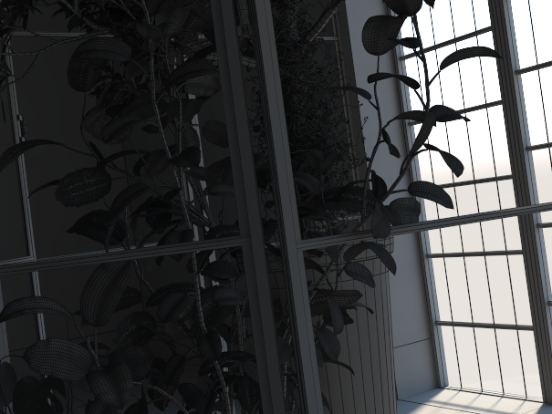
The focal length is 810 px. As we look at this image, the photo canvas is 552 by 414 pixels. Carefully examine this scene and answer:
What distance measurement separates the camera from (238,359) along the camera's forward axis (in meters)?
2.44

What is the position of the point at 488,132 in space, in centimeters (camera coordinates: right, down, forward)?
(121, -43, 466)

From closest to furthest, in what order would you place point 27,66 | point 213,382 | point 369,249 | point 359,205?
point 359,205 → point 213,382 → point 369,249 → point 27,66

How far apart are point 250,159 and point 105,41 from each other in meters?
0.44

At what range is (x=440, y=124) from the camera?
4.95 m

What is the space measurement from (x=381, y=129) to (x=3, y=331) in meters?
2.47

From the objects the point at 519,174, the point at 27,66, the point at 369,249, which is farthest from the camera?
the point at 27,66

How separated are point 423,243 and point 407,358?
28.5 inches

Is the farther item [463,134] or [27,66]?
[27,66]

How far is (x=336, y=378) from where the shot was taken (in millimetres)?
2760

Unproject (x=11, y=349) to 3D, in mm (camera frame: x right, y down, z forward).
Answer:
(-2349, 1267, 7125)

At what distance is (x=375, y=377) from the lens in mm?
2812

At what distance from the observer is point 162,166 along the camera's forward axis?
211cm

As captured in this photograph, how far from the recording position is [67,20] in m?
7.66

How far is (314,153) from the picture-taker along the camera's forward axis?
7.49 ft

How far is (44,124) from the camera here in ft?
24.5

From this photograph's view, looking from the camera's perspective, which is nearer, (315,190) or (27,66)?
(315,190)

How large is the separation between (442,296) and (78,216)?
384 cm

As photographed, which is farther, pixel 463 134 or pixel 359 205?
pixel 463 134

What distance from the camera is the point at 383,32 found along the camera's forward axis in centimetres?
192

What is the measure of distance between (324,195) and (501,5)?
2439mm

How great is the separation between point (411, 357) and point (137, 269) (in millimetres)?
2578

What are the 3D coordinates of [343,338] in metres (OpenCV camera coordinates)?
(0.23, 0.45, 2.76)
